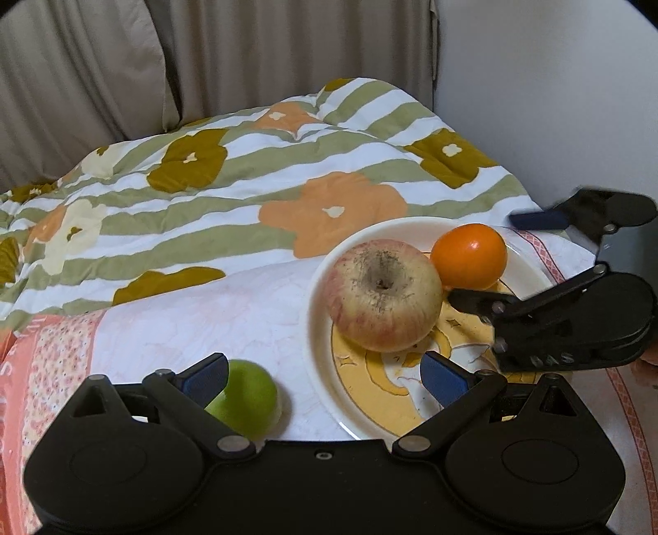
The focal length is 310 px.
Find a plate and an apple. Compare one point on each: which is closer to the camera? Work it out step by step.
Plate: pixel (375, 394), depth ≈ 18.9 cm
Apple: pixel (382, 292), depth ≈ 16.8 cm
Depths: 16.8 < 18.9
Closer to the camera: apple
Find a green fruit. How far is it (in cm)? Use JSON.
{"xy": [247, 405], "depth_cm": 15.6}
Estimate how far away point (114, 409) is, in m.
0.067
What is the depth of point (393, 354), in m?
0.206
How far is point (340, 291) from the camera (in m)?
0.174
